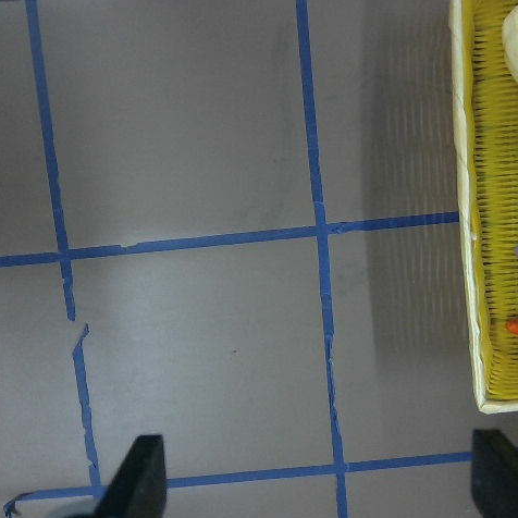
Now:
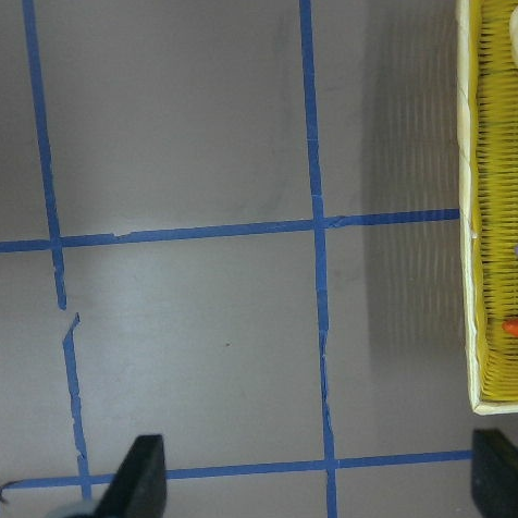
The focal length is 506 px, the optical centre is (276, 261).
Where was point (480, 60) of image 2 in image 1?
[474, 66]
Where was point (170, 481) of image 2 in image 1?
[178, 487]
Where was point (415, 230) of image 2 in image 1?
[416, 233]
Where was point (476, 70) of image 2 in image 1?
[470, 76]
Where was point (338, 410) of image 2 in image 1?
[346, 414]
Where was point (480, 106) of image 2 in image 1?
[476, 111]
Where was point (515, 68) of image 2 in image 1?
[509, 73]
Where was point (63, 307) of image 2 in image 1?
[72, 318]
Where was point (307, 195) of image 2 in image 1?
[309, 202]
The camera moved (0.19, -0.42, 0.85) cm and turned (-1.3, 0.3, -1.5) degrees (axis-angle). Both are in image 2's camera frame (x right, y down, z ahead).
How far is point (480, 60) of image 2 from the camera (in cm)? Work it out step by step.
In image 1: (474, 66)
Lens distortion: small
Corrected for the turn = (474, 66) rotated by (1.3, -0.3, 1.5) degrees = (478, 58)
Disparity in x = 478 - 480 = -2 px, too small to triangulate
Estimated depth: about 44.1 cm
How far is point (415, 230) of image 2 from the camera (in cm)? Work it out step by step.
In image 1: (416, 233)
Lens distortion: small
Corrected for the turn = (416, 233) rotated by (1.3, -0.3, 1.5) degrees = (414, 225)
Disparity in y = 225 - 230 = -5 px, too small to triangulate
Estimated depth: about 46.8 cm
